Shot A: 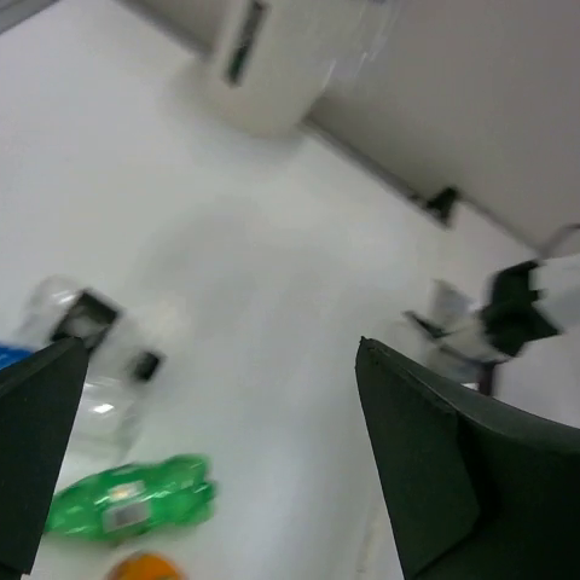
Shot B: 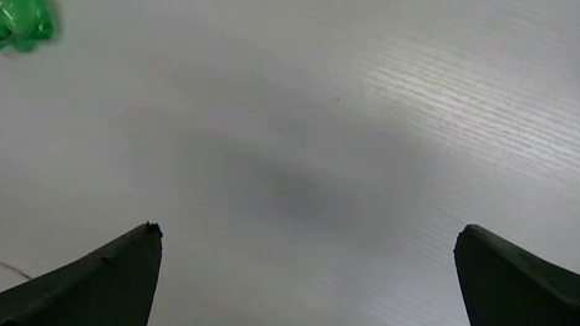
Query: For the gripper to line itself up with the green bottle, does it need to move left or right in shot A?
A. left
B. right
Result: A
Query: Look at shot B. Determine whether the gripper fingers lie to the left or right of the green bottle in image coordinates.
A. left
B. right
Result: B
